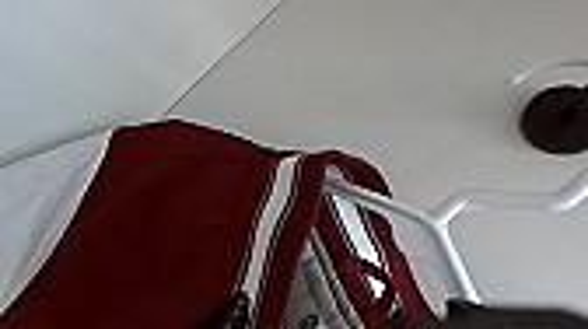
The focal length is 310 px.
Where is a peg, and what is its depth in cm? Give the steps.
Position in the image: (554, 117)
Opposite edges: (554, 89), (554, 152)
Apparent span = 152 − 89 = 63 px
Actual span ≈ 4.1 cm
Distance = focal length × actual span ÷ apparent span = 310 × 4.1 ÷ 63 = 20.2 cm
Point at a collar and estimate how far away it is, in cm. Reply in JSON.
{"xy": [288, 201], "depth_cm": 17.9}
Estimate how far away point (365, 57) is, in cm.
26.6
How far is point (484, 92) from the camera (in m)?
0.222
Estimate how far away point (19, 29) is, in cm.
23.1
